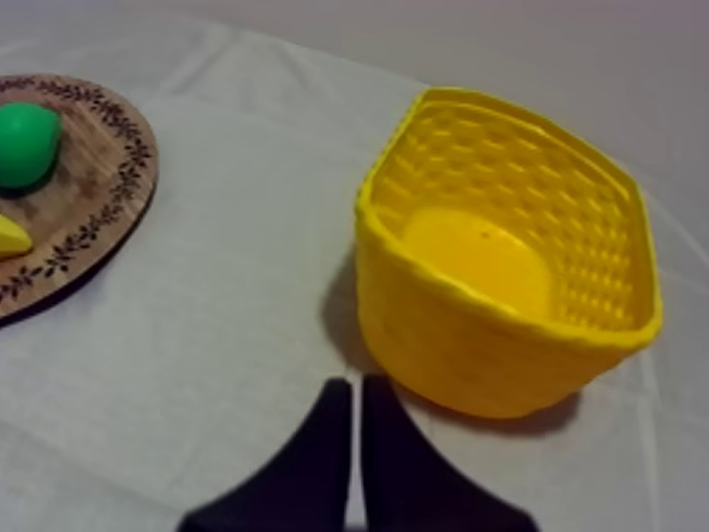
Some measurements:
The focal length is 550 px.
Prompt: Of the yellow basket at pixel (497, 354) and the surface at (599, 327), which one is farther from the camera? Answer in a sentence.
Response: Of the two, the surface at (599, 327) and the yellow basket at pixel (497, 354), the farther is the surface at (599, 327).

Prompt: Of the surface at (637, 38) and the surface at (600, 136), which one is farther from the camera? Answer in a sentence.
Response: Of the two, the surface at (600, 136) and the surface at (637, 38), the farther is the surface at (600, 136).

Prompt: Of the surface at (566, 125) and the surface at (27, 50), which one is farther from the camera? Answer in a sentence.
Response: Of the two, the surface at (27, 50) and the surface at (566, 125), the farther is the surface at (566, 125).

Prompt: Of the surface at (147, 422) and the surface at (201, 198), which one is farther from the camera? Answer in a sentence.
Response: Of the two, the surface at (201, 198) and the surface at (147, 422), the farther is the surface at (201, 198).

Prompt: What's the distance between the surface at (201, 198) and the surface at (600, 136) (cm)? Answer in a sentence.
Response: Taking depth into account, the surface at (201, 198) and the surface at (600, 136) are 48.6 centimeters apart.

